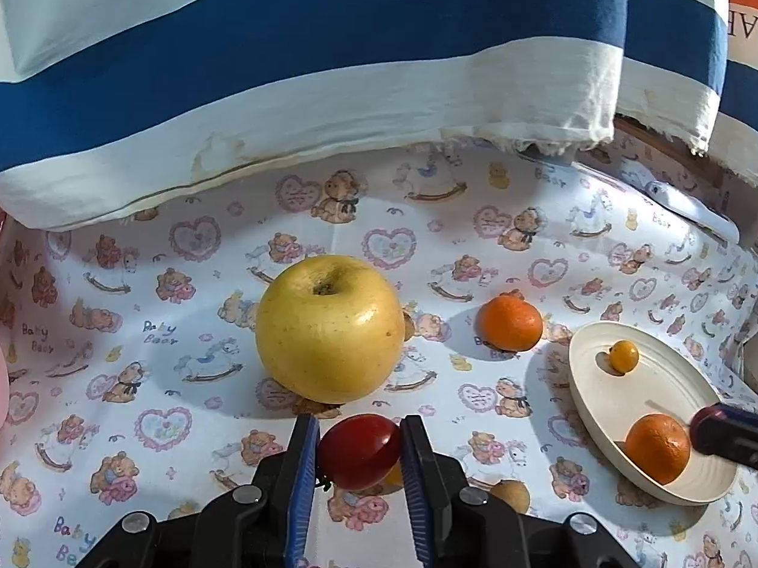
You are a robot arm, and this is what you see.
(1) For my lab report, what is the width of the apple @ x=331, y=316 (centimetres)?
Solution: roughly 7.9 centimetres
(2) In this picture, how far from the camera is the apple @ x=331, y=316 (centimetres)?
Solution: Maybe 17.9 centimetres.
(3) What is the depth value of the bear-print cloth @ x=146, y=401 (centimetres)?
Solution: 20.3 centimetres or so.
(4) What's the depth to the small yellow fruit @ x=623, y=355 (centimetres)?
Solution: 25.6 centimetres, roughly.
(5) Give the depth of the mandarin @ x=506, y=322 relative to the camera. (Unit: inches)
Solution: 10.1 inches or so.
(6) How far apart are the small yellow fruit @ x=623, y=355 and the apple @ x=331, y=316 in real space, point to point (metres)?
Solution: roughly 0.254 metres
